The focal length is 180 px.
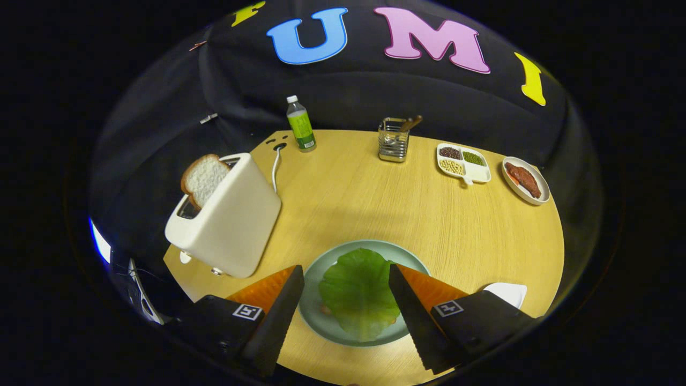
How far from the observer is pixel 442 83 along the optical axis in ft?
1.227

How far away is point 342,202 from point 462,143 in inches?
20.67

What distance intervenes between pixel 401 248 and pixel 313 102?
25.98 inches

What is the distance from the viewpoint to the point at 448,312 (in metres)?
0.059

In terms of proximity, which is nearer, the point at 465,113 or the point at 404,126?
the point at 404,126

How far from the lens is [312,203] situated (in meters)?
0.384

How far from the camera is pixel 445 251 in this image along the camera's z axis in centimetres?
26.3

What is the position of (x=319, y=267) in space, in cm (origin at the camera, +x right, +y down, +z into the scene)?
(-4.3, 11.7, 24.8)

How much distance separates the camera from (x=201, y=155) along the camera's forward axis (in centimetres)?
64.9

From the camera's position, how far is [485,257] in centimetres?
23.3

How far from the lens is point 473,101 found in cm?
37.6

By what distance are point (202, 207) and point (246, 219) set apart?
0.273 feet

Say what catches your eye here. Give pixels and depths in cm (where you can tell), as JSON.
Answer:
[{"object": "metal utensil holder", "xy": [393, 140], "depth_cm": 40.9}, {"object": "leafy greens", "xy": [358, 292]}, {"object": "bottle", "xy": [300, 123], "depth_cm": 46.2}, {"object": "white toaster", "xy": [228, 219], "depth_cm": 21.6}, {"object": "white tray", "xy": [508, 292]}, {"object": "desk", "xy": [348, 198], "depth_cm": 38.4}]

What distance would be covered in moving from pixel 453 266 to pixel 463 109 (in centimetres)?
55.3

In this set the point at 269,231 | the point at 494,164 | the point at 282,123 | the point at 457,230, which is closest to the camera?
the point at 457,230

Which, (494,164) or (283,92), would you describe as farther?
(283,92)

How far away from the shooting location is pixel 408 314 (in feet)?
0.290

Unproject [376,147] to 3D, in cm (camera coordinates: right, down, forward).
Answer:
(8.9, -18.7, 52.1)
